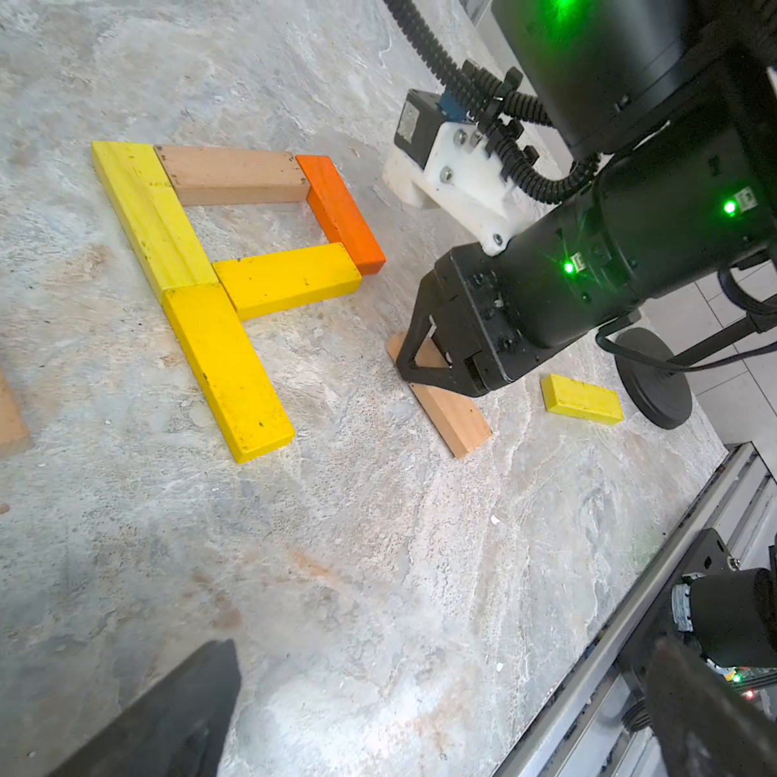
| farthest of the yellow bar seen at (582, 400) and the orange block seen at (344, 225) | yellow bar |
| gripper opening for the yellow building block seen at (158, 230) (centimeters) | 3.2 |
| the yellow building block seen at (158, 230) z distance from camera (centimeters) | 23.2 |
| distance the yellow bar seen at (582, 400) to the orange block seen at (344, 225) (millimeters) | 237 |
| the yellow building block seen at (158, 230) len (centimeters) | 8.8 |
